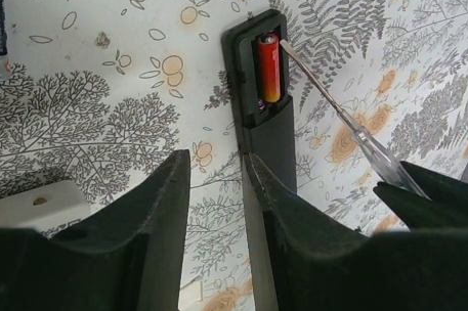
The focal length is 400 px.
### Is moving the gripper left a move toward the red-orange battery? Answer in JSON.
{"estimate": false}

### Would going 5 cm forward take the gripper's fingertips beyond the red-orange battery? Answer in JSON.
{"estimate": false}

